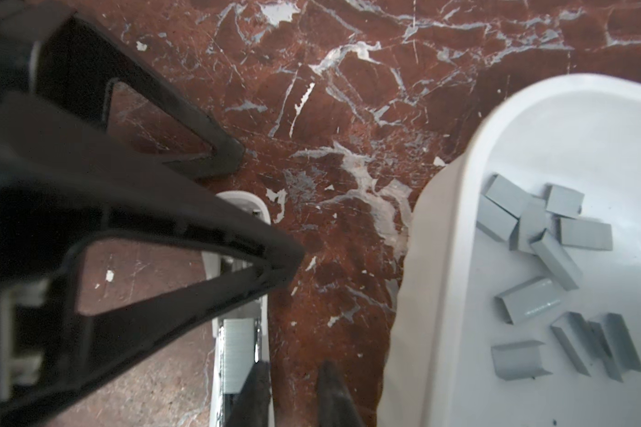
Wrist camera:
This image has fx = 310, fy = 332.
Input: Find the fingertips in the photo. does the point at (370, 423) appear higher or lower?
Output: Lower.
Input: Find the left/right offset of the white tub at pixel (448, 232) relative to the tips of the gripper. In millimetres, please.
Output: 50 to the right
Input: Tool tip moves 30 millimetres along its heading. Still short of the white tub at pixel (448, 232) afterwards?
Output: No.
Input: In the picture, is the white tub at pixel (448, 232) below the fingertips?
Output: No.
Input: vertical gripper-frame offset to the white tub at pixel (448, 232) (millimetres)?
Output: 36 up
